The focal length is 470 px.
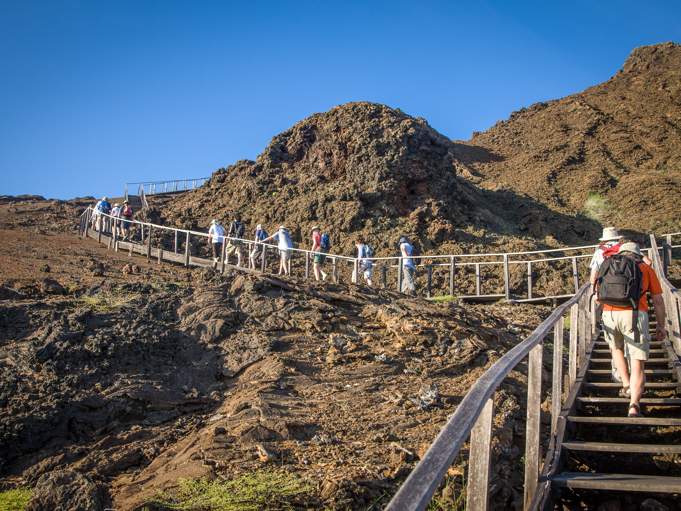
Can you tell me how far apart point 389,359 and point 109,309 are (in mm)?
4170

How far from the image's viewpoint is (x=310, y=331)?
6.49 metres

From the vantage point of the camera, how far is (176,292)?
788 centimetres

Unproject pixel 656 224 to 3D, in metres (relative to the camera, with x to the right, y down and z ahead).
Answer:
(16.70, -1.64, 24.86)

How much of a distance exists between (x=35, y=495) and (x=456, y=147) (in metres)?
37.7

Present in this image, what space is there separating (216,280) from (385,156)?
1629cm

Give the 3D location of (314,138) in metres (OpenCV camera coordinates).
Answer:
(-1.41, -6.33, 25.62)

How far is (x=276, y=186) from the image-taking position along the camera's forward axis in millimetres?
24878

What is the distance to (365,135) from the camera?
23759 millimetres

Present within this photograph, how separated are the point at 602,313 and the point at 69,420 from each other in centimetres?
517

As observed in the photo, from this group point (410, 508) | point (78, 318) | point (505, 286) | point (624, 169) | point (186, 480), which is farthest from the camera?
point (624, 169)

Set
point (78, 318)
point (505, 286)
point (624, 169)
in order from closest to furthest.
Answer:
point (78, 318) → point (505, 286) → point (624, 169)

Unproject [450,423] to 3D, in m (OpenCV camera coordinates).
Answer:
(0.35, 0.54, 1.51)

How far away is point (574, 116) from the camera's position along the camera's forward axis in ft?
119

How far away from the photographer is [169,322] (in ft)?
21.6

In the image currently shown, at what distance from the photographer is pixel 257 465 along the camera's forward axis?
133 inches

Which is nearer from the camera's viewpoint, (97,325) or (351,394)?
(351,394)

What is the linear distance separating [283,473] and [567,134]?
122 ft

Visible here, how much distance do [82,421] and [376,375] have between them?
117 inches

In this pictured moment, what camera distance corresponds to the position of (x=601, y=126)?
33743 millimetres

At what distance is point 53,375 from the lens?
16.4ft

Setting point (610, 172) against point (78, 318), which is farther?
point (610, 172)

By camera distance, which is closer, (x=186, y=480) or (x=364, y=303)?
(x=186, y=480)
